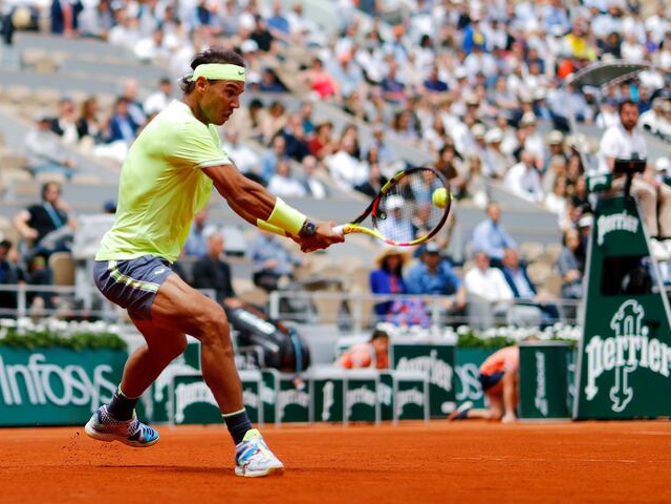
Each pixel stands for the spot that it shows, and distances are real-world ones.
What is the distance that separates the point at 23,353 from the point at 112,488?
9441 millimetres

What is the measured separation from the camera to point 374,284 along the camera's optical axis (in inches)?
747

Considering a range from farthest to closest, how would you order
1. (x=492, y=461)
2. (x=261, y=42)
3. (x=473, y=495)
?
(x=261, y=42)
(x=492, y=461)
(x=473, y=495)

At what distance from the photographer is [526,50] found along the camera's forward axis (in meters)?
32.9

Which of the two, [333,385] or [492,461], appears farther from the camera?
[333,385]

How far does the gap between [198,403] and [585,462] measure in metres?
8.00

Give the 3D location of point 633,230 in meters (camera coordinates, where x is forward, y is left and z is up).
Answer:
(14.59, -3.02, 0.22)

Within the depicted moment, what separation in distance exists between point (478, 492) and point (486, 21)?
2783cm

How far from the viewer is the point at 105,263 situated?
7880 mm

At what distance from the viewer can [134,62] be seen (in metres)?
26.3

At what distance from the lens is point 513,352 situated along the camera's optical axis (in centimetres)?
1687

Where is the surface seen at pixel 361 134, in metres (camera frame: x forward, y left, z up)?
(25.88, -0.46, 2.10)

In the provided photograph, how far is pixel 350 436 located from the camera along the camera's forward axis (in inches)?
505

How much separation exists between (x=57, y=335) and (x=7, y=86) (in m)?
9.44

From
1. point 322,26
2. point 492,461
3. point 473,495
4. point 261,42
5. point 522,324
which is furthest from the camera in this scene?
point 322,26

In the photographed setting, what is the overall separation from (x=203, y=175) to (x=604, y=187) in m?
7.37

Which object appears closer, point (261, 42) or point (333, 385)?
point (333, 385)

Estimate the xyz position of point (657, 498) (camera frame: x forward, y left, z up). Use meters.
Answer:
(6.09, -1.36, -1.04)

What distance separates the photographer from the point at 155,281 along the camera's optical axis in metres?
7.62

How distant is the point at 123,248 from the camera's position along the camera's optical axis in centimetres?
782

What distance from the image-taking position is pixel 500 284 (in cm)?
2015

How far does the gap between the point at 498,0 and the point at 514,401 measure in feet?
64.1

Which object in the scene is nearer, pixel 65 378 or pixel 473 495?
pixel 473 495
